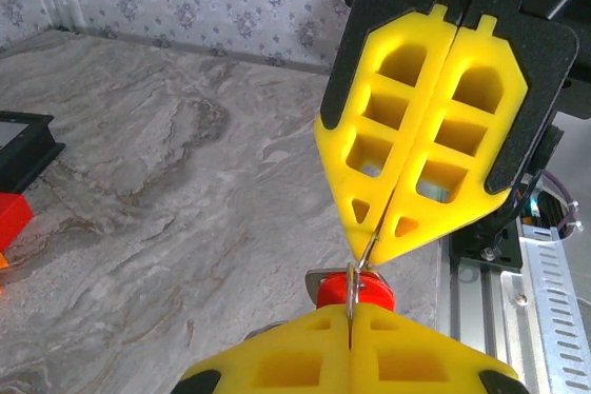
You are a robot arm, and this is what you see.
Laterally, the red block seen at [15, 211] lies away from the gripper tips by 310 mm left.
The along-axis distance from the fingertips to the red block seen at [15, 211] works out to 257 mm.
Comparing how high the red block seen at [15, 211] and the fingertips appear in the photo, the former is higher.
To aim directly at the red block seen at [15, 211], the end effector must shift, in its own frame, down.
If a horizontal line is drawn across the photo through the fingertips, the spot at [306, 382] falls below it.
